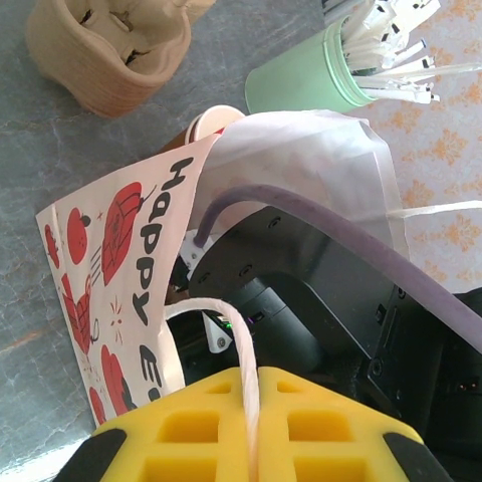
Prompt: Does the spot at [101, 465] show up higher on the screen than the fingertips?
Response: No.

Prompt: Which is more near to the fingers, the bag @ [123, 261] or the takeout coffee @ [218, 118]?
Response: The bag.

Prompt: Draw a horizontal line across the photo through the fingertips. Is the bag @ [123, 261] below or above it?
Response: Above.

